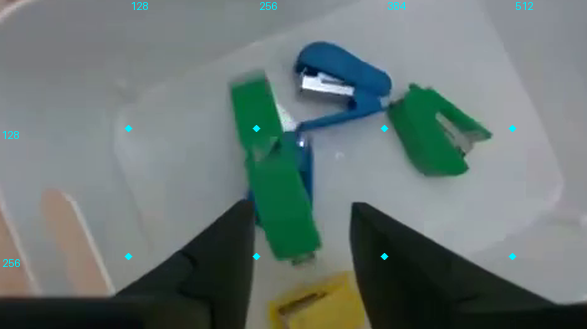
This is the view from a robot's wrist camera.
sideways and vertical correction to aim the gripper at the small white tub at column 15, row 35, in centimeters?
7.2 cm to the left, 4.7 cm up
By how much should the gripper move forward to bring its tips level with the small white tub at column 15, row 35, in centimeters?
0.6 cm
